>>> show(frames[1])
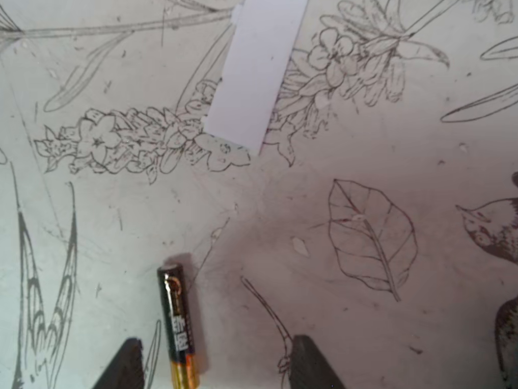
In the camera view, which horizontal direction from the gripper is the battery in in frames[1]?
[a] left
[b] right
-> a
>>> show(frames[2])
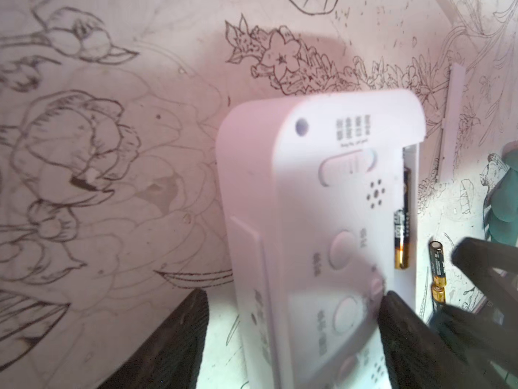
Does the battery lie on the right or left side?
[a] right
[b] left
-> a
